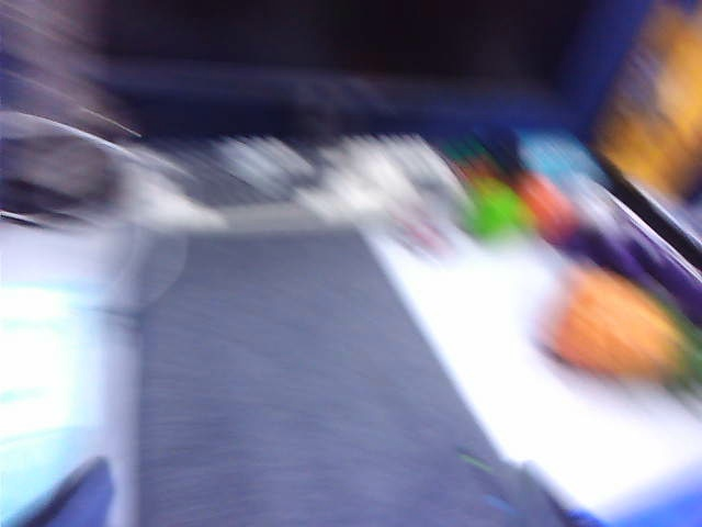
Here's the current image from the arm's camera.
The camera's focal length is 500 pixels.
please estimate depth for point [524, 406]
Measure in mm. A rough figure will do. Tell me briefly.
It's 475 mm away.
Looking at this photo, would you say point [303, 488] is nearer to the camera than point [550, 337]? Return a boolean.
true
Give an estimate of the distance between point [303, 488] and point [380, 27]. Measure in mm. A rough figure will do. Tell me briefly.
Around 462 mm.
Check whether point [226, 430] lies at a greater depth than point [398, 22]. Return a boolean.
false
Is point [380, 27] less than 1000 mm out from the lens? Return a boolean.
true
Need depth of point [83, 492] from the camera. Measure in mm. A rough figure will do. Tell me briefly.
84 mm or so.
